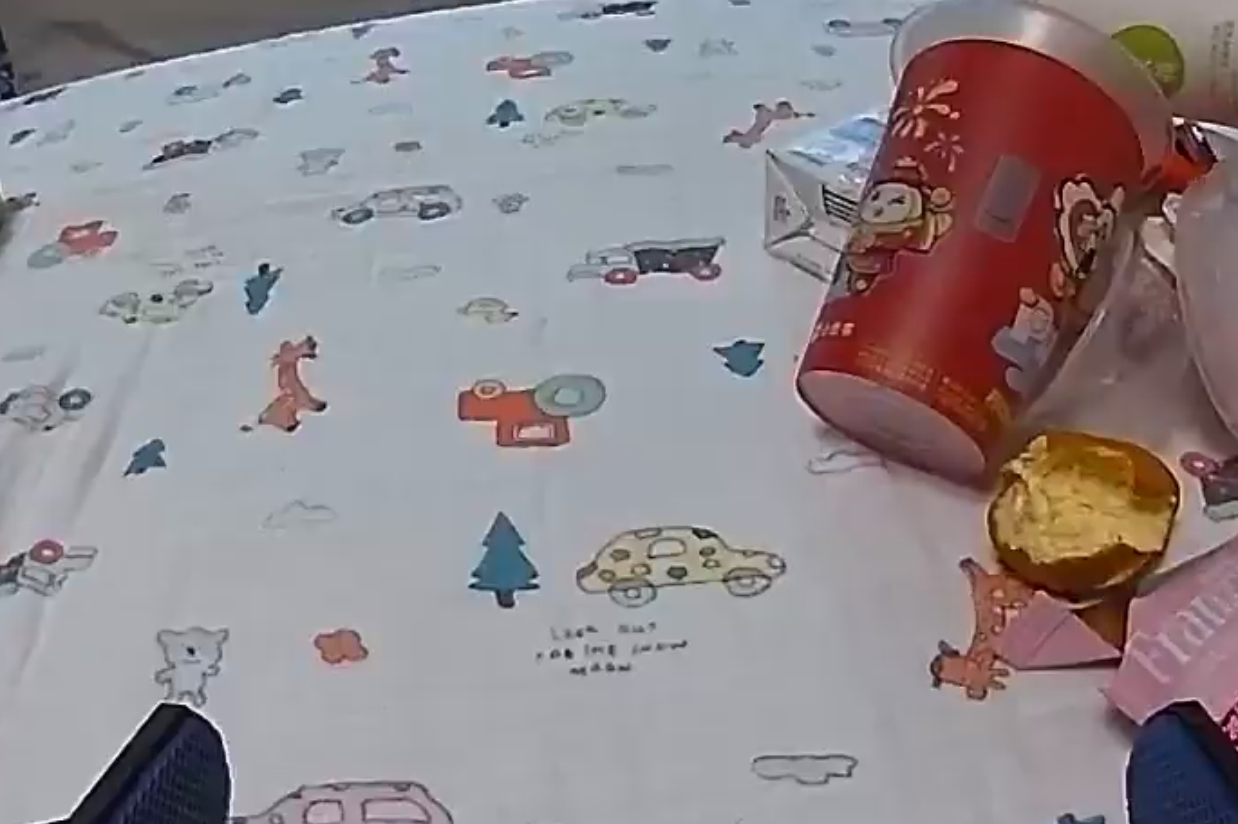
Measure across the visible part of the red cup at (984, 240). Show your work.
Actual span ≈ 6.5 cm
Endpoints: (868, 182), (1083, 289)
Span in the image = √((1083 - 868)² + (289 - 182)²) = 240 px
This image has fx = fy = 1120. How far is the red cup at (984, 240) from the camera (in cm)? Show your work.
Depth = focal length × actual span / span in the image = 1120 × 6.5 / 240 = 30.3 cm
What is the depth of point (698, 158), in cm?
47.1
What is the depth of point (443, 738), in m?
0.249
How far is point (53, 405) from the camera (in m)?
0.363
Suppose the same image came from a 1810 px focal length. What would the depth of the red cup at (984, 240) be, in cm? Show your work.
Depth = focal length × actual span / span in the image = 1810 × 6.5 / 240 = 49.0 cm
